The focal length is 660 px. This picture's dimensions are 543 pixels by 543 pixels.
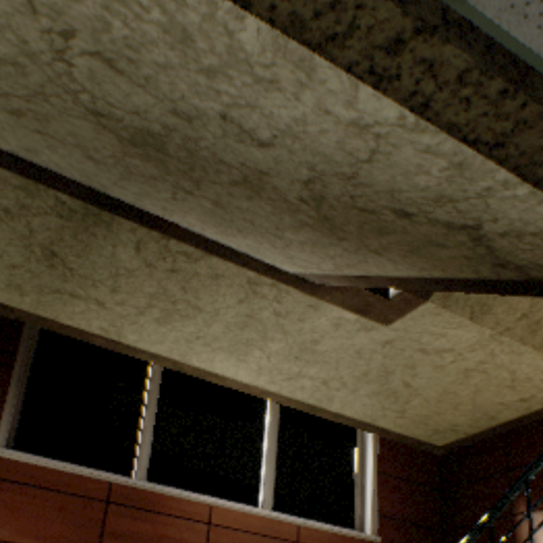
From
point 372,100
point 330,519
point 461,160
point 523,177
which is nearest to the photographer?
point 523,177

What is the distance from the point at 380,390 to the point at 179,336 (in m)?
2.09

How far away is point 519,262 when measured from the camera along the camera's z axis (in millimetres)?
2700

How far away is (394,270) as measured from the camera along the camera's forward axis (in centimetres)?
365

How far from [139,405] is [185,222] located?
2545 mm

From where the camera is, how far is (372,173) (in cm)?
231

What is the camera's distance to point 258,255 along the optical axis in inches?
187

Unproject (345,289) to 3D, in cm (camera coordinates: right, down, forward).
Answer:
(56, 17, 520)

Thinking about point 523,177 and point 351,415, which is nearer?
point 523,177

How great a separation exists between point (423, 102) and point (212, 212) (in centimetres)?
249

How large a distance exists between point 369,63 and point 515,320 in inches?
182

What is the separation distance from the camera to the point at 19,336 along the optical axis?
230 inches

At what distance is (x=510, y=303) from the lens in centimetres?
546

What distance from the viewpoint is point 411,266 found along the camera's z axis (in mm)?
3418

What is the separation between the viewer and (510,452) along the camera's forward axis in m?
6.99

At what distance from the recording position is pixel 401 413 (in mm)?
6964

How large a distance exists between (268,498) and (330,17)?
5856 mm

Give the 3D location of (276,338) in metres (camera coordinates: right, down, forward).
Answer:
(0.04, 0.62, 5.87)

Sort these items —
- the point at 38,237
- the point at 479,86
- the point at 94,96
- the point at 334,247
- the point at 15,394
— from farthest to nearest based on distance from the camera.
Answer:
the point at 15,394 > the point at 38,237 > the point at 334,247 > the point at 94,96 > the point at 479,86

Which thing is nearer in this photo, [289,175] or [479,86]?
[479,86]

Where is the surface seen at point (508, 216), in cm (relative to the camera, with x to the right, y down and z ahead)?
(76, -15, 225)

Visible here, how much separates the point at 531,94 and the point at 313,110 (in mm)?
698

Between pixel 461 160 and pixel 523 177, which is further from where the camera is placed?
pixel 461 160
